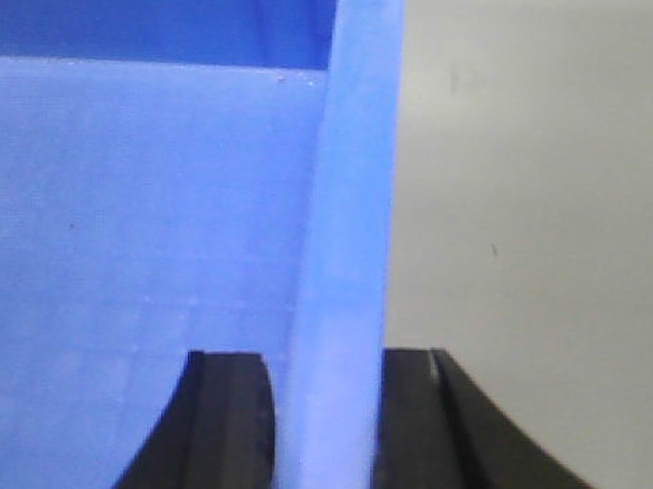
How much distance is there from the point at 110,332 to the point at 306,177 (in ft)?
0.38

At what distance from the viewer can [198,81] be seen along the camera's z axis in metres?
0.33

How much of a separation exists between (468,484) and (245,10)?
0.883 ft

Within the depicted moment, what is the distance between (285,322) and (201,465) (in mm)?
216

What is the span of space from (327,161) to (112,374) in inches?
7.38

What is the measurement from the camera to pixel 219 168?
0.31m

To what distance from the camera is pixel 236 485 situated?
8.5 centimetres

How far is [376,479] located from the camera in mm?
91

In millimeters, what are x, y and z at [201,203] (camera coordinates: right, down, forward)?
(-56, -18, 304)

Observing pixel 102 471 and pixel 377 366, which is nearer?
pixel 377 366

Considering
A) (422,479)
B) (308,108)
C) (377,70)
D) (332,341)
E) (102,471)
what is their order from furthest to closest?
1. (308,108)
2. (102,471)
3. (377,70)
4. (332,341)
5. (422,479)

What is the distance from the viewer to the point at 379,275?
0.12 meters

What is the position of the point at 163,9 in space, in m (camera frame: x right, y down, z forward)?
(-0.073, -0.105, 0.303)

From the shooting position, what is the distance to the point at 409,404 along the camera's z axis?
0.10 m

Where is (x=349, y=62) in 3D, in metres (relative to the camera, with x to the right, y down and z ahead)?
(0.005, -0.037, 0.139)

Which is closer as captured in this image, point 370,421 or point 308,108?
point 370,421

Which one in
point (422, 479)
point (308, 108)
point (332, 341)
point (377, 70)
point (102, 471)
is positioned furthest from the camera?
point (308, 108)

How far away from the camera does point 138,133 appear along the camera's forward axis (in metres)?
0.32

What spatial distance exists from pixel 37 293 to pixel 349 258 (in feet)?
0.69

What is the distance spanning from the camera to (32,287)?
0.956ft

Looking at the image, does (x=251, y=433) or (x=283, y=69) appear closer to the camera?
(x=251, y=433)

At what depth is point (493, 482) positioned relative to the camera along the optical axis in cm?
7.9

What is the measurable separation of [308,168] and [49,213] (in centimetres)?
12.1
